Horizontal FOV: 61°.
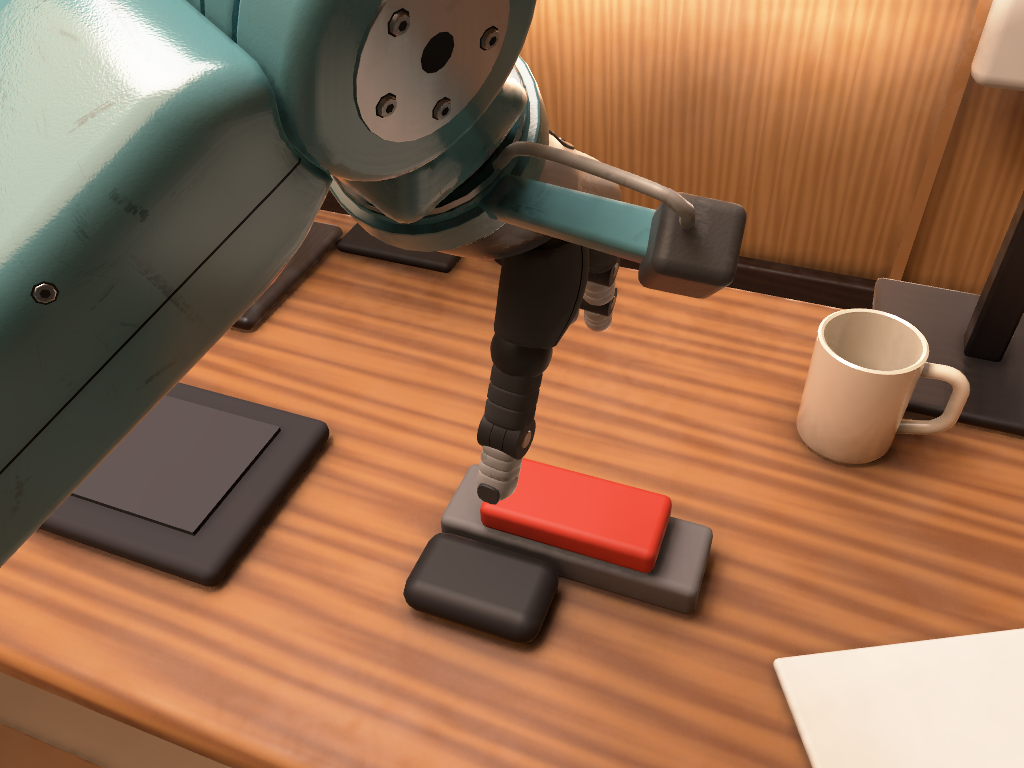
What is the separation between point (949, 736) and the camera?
19.33 inches

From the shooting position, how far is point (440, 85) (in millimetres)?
178

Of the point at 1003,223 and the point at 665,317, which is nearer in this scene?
the point at 665,317

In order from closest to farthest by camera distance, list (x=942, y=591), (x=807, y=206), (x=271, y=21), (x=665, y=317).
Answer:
(x=271, y=21)
(x=942, y=591)
(x=665, y=317)
(x=807, y=206)

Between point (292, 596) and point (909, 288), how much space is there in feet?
2.013

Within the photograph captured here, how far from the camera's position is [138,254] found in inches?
6.16

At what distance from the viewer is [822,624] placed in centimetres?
55.6

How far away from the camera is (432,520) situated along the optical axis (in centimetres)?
62.8

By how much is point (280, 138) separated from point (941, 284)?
202.0cm

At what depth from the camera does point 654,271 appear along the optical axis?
18.2 centimetres

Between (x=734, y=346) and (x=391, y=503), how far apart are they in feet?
1.109

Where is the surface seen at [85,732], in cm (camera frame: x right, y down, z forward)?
(-63.7, 52.0, 128.7)

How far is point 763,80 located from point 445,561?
1.521 m

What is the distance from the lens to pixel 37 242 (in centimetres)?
14.5

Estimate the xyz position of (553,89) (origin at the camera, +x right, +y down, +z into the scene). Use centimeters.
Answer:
(9.4, -66.7, 195.2)

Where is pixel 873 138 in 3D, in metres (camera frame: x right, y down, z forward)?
(0.740, -0.503, 1.766)

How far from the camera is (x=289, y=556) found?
606 millimetres

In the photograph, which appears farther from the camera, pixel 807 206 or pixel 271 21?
pixel 807 206

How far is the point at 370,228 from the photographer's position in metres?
0.242

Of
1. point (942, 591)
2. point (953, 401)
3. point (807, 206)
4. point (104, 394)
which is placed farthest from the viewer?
point (807, 206)

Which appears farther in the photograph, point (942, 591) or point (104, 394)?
point (942, 591)

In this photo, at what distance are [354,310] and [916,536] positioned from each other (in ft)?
1.694

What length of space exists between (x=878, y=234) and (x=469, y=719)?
5.553 ft
